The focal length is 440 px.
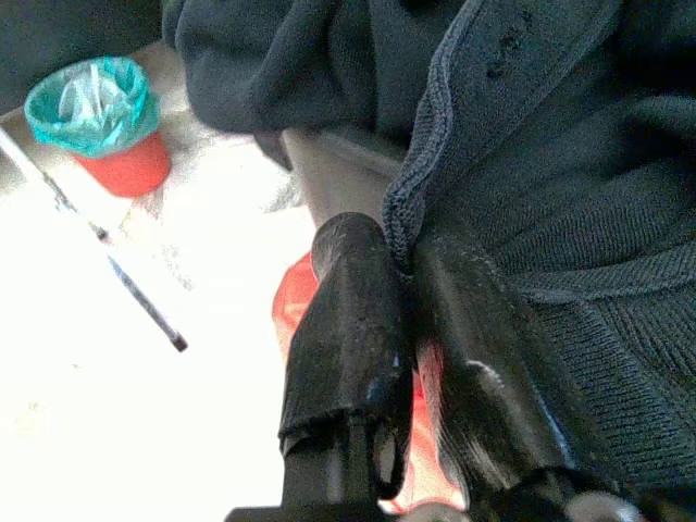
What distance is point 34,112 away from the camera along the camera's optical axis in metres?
0.78

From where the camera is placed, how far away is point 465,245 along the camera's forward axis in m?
0.07

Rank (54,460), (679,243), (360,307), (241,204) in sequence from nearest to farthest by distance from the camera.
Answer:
(360,307) < (679,243) < (54,460) < (241,204)

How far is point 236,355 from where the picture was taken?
75.2 cm

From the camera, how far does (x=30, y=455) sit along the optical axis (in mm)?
703

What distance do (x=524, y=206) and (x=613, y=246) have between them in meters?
0.02

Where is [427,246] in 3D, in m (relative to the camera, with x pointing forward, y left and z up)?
(0.072, -0.013, 0.002)

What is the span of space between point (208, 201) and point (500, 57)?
2.792 feet

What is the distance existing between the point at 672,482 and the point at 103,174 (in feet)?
3.07

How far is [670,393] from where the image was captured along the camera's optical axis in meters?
0.07

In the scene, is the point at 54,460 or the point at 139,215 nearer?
the point at 54,460

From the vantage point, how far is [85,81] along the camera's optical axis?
81.5cm

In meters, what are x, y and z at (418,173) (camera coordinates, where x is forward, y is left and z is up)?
(0.077, -0.012, 0.015)

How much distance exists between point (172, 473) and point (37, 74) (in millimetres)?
753

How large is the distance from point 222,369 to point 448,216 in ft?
2.41

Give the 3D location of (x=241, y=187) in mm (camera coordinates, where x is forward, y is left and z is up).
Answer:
(886, 213, 139)

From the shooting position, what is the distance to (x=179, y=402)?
0.73 meters

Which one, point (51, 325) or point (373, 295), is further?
point (51, 325)

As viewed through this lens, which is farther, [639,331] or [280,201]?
[280,201]

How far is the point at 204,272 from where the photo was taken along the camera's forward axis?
0.81 metres

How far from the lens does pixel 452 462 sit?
61 mm

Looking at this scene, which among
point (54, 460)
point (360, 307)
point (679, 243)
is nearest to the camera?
point (360, 307)

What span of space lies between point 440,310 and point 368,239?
20 mm
